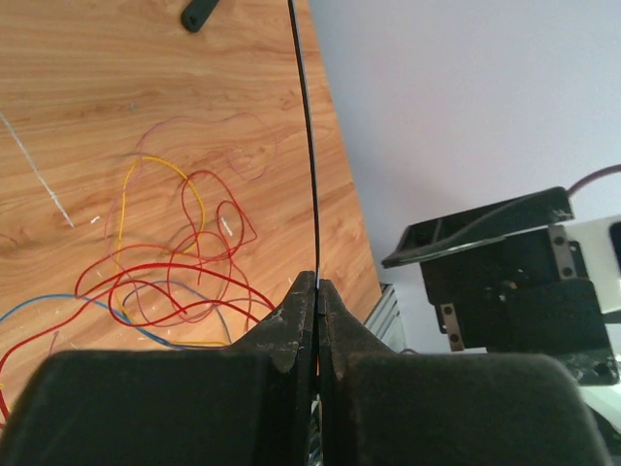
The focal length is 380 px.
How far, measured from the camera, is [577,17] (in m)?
0.578

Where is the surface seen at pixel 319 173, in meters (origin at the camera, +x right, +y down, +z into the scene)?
(0.006, -0.110, 0.662)

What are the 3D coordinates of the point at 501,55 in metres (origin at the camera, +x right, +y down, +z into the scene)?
(0.313, -0.306, 0.635)

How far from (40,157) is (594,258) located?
401mm

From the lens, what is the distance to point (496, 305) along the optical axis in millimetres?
252

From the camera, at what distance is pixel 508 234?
231 mm

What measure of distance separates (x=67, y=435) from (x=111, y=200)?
351mm

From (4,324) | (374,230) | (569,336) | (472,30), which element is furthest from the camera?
(374,230)

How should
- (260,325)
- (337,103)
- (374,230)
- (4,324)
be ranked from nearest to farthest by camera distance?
(260,325)
(4,324)
(337,103)
(374,230)

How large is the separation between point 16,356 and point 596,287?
394 millimetres

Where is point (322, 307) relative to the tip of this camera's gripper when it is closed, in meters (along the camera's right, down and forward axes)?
(0.002, 0.002, -0.041)

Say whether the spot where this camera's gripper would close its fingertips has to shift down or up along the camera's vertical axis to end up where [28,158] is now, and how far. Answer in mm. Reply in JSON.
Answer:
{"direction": "up", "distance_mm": 78}

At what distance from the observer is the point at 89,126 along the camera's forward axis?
32.7cm

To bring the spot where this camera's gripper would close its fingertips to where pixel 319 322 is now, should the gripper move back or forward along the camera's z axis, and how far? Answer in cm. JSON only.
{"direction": "back", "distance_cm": 5.2}

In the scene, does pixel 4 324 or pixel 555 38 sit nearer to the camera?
pixel 4 324

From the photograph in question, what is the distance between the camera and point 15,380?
26.4 cm

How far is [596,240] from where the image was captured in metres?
0.235

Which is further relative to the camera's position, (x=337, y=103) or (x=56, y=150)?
(x=337, y=103)

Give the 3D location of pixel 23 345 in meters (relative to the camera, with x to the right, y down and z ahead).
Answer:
(-0.212, 0.079, 0.270)

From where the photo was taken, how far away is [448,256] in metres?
0.265

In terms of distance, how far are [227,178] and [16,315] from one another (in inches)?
10.19

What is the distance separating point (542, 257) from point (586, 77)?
1.738ft

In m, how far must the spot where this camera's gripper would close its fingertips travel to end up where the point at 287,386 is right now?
0.103

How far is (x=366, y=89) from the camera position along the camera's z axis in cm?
74.6

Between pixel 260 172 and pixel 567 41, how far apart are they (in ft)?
1.730

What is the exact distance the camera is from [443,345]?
2.970 ft
